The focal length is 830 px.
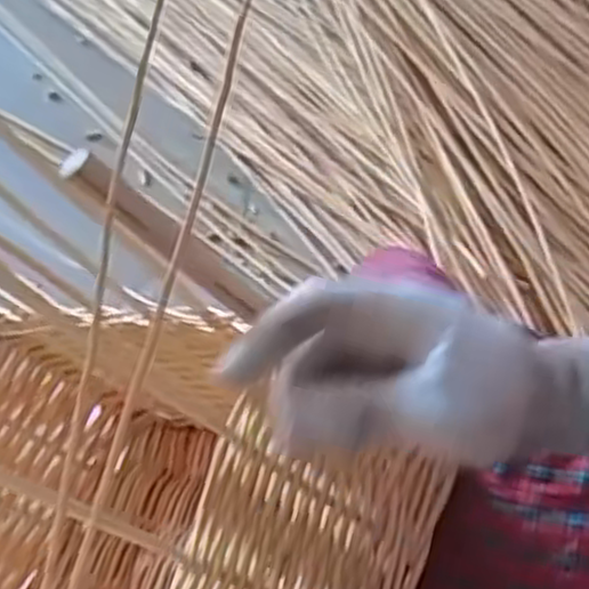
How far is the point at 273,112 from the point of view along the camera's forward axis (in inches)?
41.19

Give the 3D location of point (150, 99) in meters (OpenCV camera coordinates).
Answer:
(-0.182, -0.254, 1.076)

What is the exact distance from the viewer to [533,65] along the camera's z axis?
0.944 metres

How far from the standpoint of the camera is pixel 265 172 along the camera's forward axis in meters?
1.032

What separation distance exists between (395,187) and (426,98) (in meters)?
0.117

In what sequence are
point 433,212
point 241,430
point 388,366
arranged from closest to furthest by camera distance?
point 388,366, point 241,430, point 433,212

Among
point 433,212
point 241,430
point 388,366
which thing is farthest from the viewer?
point 433,212

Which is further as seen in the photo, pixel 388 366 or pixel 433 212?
pixel 433 212

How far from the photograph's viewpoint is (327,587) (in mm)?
456

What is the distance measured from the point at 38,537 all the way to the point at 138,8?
73.0cm

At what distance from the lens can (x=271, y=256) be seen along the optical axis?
0.995 m

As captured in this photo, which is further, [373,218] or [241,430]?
[373,218]

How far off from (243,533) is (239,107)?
28.33 inches

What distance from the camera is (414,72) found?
981 mm

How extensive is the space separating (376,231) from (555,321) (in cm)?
23.0

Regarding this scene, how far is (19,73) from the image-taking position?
3.682ft

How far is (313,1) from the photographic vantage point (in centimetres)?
110.2

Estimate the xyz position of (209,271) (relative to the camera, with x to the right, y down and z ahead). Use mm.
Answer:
(-38, -12, 393)

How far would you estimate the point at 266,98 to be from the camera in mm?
1052

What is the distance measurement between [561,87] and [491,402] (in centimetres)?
70.5

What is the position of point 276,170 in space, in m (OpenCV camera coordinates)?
(-0.020, -0.156, 1.024)

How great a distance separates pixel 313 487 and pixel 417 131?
625mm

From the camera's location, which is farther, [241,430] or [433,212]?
[433,212]
